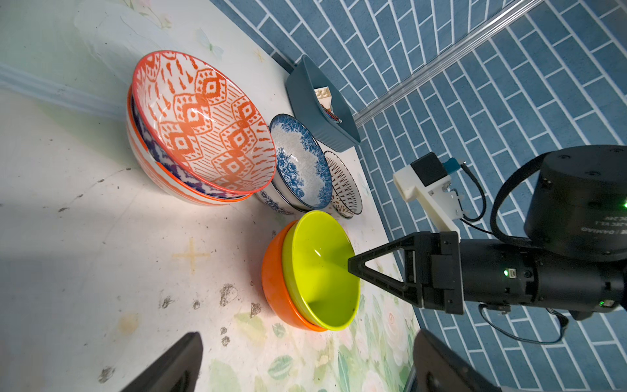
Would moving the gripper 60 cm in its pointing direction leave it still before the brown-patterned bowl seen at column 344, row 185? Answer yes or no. no
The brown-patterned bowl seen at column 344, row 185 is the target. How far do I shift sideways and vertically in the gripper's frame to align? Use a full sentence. The sideways and vertical offset from the gripper's axis to the brown-patterned bowl seen at column 344, row 185 is 7.0 cm right and 6.0 cm down.
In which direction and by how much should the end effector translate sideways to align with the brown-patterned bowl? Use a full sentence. Taken left-right from the claw, the brown-patterned bowl is located 7.0 cm right.
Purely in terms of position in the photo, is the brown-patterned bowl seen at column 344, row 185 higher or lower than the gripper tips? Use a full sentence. In the photo, the brown-patterned bowl seen at column 344, row 185 appears higher than the gripper tips.
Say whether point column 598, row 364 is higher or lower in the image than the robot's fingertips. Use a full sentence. In the image, point column 598, row 364 appears lower than the robot's fingertips.
